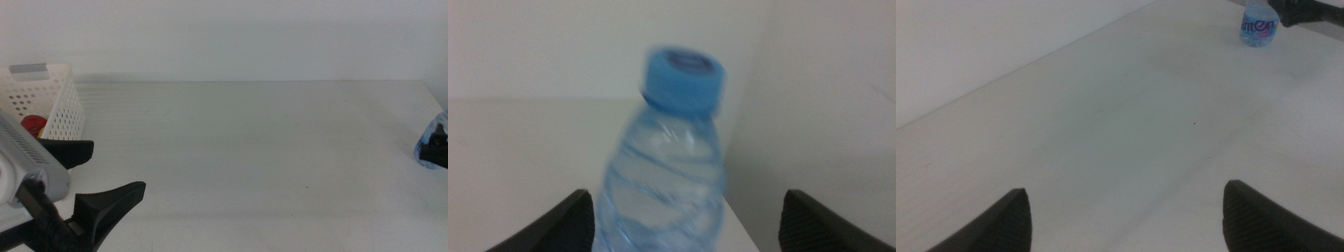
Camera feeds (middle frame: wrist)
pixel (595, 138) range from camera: 362 mm
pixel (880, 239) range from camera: 306 mm
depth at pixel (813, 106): 388 mm
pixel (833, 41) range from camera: 361 mm
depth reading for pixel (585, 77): 415 mm
